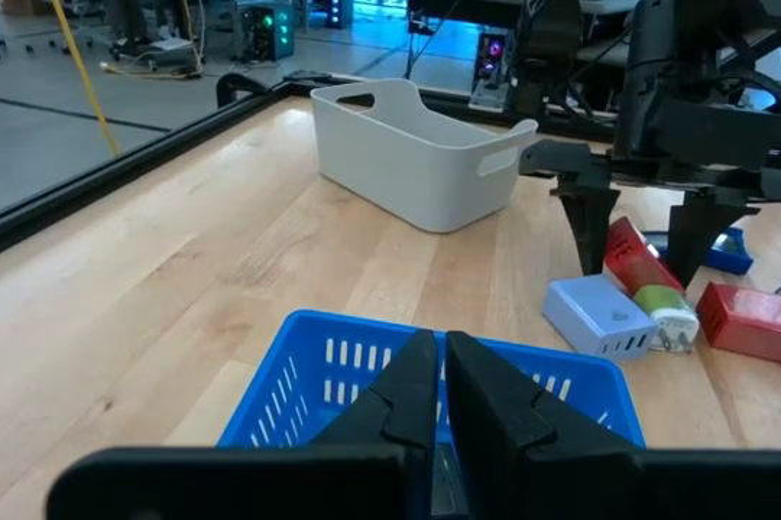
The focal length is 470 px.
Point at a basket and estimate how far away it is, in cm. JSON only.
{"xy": [418, 161], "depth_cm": 38.0}
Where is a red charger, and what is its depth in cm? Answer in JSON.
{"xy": [757, 324], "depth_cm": 30.4}
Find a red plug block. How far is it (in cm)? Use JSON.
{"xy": [634, 265], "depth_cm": 33.9}
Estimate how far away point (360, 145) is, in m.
0.428
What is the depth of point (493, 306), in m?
0.342
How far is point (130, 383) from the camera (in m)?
0.258
